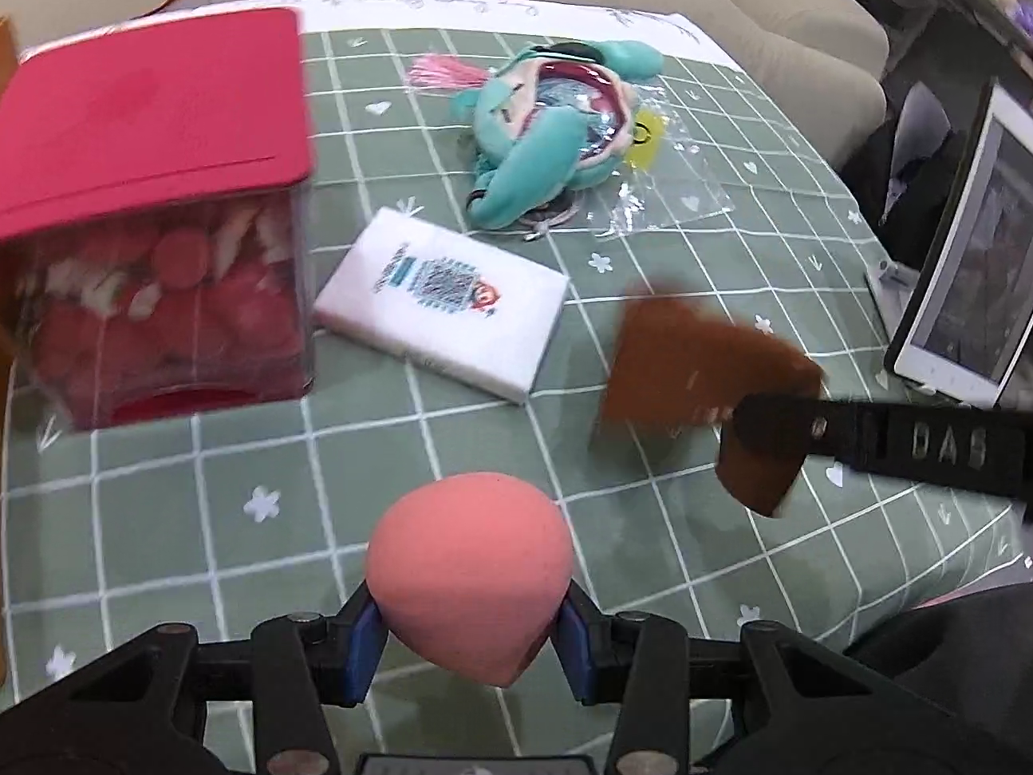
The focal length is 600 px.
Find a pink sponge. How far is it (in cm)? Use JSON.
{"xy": [470, 564], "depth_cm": 11.7}
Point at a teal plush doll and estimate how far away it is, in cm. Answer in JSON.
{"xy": [553, 121], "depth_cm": 25.8}
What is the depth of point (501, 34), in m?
0.402
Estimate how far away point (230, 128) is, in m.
0.140
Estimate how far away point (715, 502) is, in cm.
25.9
